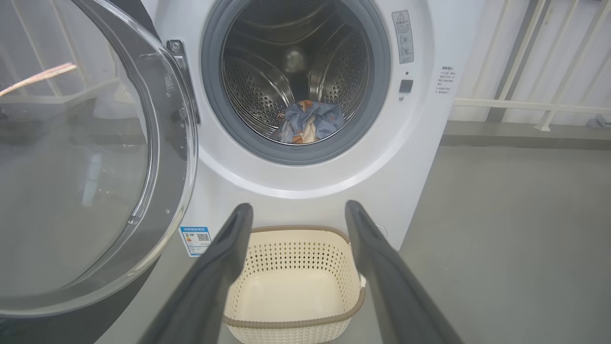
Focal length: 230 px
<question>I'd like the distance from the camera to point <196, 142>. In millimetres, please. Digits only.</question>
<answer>288</answer>
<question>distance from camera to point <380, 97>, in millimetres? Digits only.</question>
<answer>425</answer>
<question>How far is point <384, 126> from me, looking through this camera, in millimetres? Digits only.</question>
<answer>457</answer>
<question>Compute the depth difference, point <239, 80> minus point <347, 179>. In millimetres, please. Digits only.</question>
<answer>116</answer>
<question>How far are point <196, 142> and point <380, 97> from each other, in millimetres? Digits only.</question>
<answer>322</answer>
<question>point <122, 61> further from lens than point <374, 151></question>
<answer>no</answer>
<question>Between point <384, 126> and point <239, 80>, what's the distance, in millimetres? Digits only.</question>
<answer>407</answer>
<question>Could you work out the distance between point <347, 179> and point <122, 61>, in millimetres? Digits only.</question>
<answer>423</answer>
